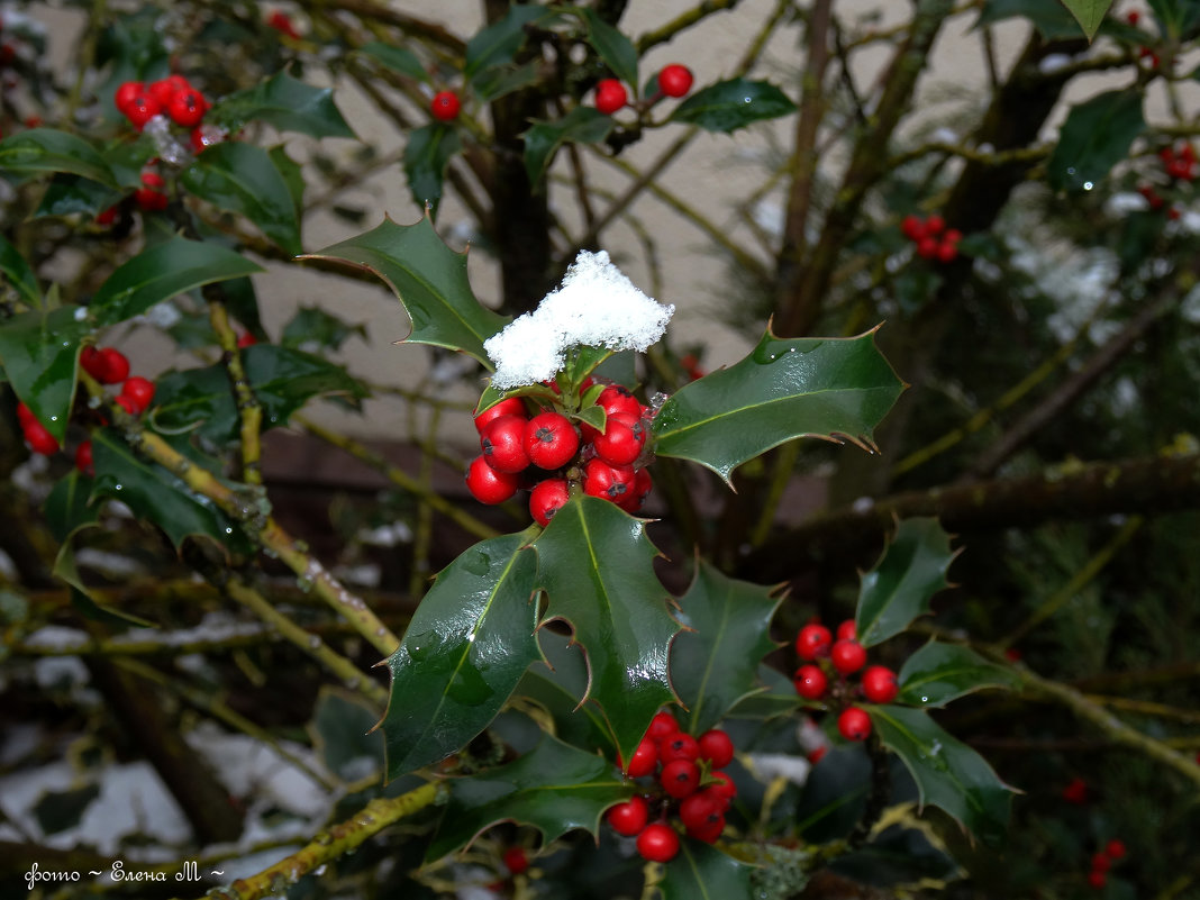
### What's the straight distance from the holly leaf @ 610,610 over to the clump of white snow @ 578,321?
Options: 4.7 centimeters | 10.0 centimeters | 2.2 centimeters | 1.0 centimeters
4.7 centimeters

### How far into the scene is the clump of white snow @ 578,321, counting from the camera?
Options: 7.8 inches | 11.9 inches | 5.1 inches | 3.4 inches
7.8 inches

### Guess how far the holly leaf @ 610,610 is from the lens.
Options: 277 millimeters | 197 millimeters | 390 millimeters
197 millimeters

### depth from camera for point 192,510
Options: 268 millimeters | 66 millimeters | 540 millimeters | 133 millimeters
268 millimeters

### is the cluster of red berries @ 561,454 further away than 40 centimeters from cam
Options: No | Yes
No

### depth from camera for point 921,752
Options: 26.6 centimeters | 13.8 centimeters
26.6 centimeters

